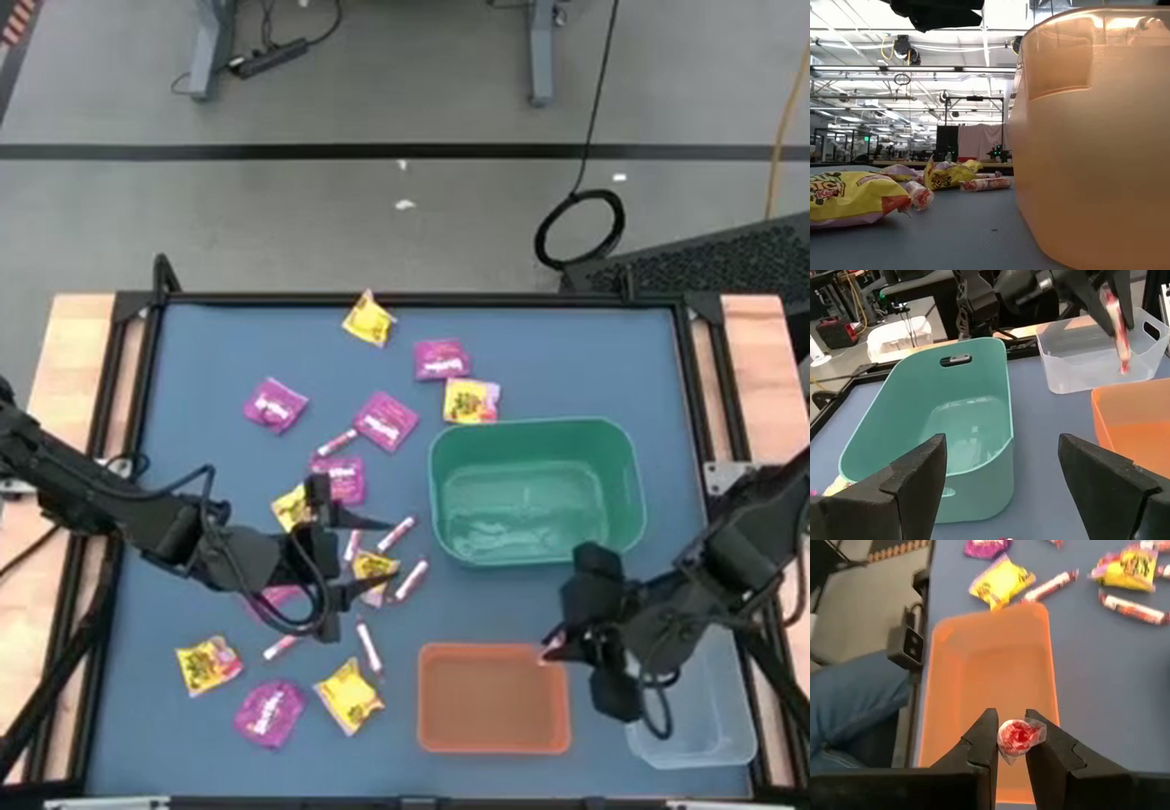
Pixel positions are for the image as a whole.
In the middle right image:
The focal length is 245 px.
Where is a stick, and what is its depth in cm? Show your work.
Location: (1118, 326)
Endpoints: (1110, 290), (1128, 371)
Span in pixels = √((1128 - 1110)² + (371 - 290)²) = 83 px
Real span ≈ 8.4 cm
Depth = focal length × real span / span in pixels = 245 × 8.4 / 83 = 24.8 cm
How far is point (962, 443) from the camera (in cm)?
40.0
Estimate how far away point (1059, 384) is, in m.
0.431
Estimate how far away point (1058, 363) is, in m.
0.398
